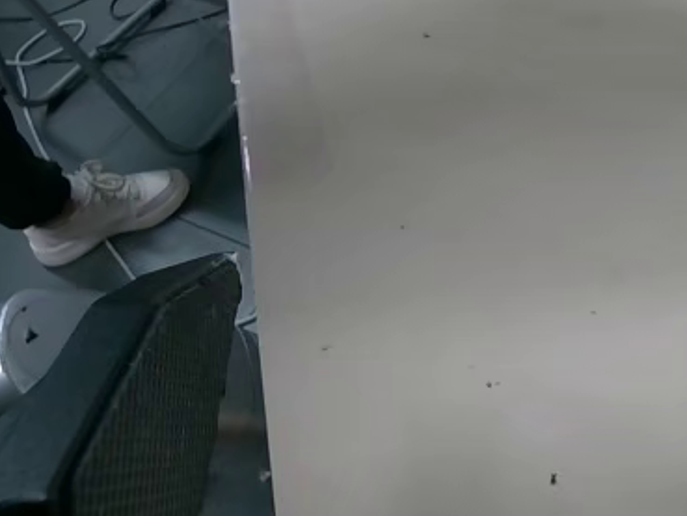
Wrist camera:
- For this photo, is the spot at (205, 380) or the spot at (116, 455) closer to the camera?
- the spot at (116, 455)
- Report the depth value at the spot at (187, 295).
- about 8.3 cm
- distance camera the spot at (377, 161)
- about 25.0 cm
- What's the distance between the spot at (187, 295) and the spot at (136, 345)?
- about 1.1 cm
